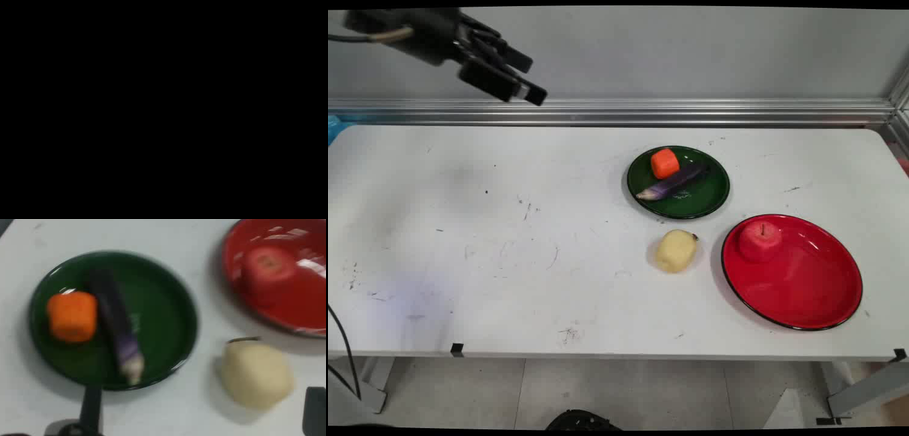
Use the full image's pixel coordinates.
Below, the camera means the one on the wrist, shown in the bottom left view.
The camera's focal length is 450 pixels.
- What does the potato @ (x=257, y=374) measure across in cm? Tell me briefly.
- About 8.2 centimeters.
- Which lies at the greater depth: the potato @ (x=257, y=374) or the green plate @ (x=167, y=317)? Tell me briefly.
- Looks like the green plate.
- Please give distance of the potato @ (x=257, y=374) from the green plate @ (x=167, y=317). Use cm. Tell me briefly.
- ~14.6 centimeters
